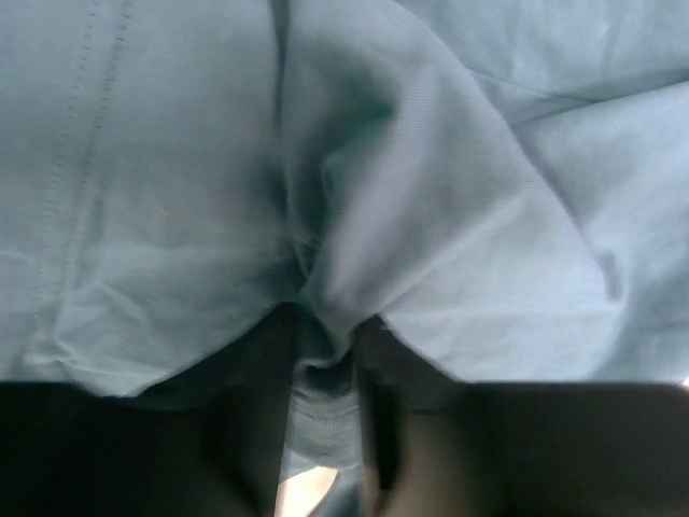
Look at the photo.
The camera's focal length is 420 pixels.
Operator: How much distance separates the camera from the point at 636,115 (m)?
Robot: 0.140 meters.
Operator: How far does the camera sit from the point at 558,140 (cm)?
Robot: 14.2 centimeters.
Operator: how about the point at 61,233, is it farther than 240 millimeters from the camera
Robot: No.
